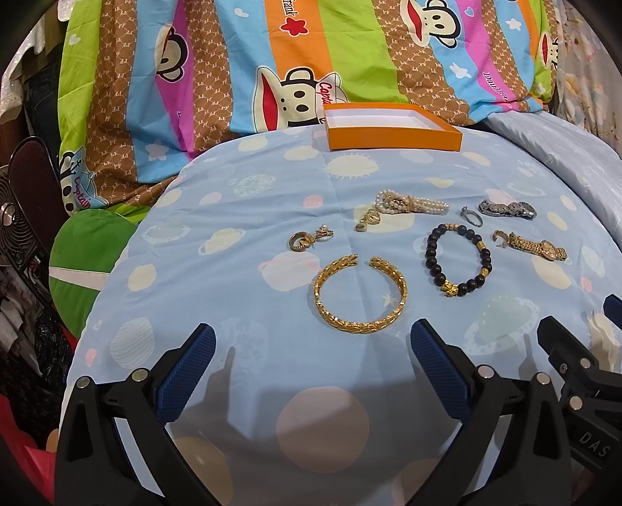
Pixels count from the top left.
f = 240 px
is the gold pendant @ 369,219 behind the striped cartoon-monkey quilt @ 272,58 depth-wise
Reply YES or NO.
NO.
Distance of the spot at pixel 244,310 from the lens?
15.4 centimetres.
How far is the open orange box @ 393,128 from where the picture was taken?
28.2 centimetres.
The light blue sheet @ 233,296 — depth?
16.3 centimetres.
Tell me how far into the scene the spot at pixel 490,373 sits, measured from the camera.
5.8 centimetres.
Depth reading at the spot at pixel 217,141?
48.2 centimetres.
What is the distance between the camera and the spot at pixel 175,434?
9.4 centimetres.
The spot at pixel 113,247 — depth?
34.4 centimetres.
